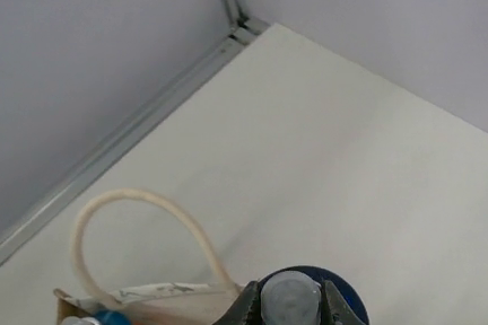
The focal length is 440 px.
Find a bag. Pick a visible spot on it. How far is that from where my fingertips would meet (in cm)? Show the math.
Where the fingertips would meet: pixel (291, 287), depth ≈ 14.9 cm
Bag: pixel (173, 308), depth ≈ 43.3 cm
Forward = object depth - fingertip depth = 43.3 - 14.9 = 28.4 cm
Right of the fingertips ≈ -12.3 cm
Down from the fingertips ≈ 6.0 cm
Straight-line distance = sqrt(forward^2 + right^2 + down^2) = sqrt(28.4^2 + (-12.3)^2 + 6.0^2) = 31.5 cm
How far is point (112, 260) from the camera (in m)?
0.58
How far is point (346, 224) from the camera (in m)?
0.57
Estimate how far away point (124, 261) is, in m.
0.58
